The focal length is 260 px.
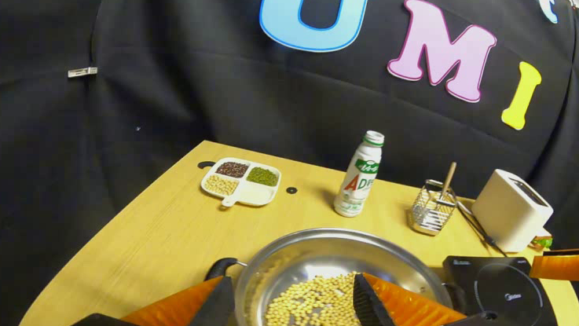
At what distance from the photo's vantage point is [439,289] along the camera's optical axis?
261mm

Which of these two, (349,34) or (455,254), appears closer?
(455,254)

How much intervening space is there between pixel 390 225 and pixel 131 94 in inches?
31.82

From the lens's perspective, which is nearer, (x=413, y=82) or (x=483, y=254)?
(x=483, y=254)

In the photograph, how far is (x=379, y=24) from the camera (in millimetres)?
563

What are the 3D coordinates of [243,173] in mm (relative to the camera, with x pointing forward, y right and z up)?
(575, -107, -29)

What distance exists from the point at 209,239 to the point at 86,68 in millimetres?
653

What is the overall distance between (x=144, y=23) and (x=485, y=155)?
1228mm

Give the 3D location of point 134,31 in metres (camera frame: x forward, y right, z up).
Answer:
(0.544, -0.459, 0.446)

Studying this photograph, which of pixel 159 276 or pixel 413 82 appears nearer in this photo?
pixel 159 276

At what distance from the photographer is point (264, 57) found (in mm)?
625

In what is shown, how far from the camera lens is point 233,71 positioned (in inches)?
25.20

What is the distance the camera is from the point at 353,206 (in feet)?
1.663

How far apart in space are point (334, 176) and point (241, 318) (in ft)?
1.748

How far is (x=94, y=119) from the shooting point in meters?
0.591

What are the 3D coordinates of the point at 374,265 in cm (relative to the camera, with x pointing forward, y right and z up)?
(35.2, 13.4, -18.5)

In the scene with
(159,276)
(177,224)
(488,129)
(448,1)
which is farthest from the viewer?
(488,129)

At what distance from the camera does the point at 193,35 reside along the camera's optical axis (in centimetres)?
57.8

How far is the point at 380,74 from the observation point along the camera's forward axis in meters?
0.632

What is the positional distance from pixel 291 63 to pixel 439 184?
20.73 inches

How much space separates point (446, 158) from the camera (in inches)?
28.62

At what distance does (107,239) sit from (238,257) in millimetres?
219

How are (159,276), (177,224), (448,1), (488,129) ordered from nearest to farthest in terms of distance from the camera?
1. (159,276)
2. (177,224)
3. (448,1)
4. (488,129)
